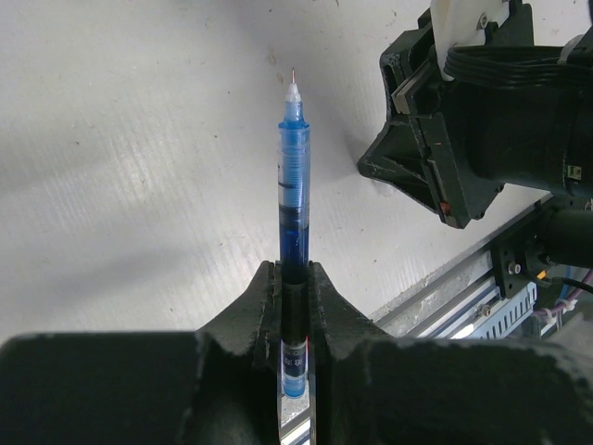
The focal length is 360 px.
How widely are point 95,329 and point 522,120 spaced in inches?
8.78

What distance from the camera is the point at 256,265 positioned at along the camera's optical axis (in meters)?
0.23

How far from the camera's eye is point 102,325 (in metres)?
0.19

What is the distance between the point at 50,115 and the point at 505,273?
0.41 metres

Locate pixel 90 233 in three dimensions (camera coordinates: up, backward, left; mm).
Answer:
(-4, -186, 106)

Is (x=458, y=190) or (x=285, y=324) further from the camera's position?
(x=458, y=190)

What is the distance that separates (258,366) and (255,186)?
17.5 cm

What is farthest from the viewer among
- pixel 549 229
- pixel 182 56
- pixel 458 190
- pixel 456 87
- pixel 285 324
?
pixel 549 229

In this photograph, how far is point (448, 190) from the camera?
0.18 m

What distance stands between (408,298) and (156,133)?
0.24 m

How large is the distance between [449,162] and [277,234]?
118 millimetres

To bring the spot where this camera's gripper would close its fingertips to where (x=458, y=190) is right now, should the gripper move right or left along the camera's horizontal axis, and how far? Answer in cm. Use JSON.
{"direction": "right", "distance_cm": 7.6}

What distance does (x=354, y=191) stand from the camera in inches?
10.59

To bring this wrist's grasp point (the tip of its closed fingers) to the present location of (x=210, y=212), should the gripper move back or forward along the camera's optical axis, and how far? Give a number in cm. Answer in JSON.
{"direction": "forward", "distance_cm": 6.7}

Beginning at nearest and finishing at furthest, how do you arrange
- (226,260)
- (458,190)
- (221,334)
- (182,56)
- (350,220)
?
(221,334), (458,190), (182,56), (226,260), (350,220)

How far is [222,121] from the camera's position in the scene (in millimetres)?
214

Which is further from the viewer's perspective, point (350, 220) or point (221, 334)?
point (350, 220)

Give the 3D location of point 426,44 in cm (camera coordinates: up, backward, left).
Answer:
(7.6, -15.0, -5.4)

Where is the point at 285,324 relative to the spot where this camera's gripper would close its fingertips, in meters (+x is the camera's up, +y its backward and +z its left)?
(-0.015, 0.026, 0.004)

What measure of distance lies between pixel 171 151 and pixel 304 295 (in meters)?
0.12

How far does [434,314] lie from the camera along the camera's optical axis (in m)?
0.34

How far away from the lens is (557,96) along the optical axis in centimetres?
13.1

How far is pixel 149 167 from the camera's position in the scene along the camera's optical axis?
0.645ft

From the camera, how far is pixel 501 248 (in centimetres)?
36.6

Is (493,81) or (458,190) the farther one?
(458,190)

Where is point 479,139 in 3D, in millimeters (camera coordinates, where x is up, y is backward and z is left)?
(37, -154, -78)

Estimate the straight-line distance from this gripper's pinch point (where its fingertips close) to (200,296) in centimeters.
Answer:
9.3
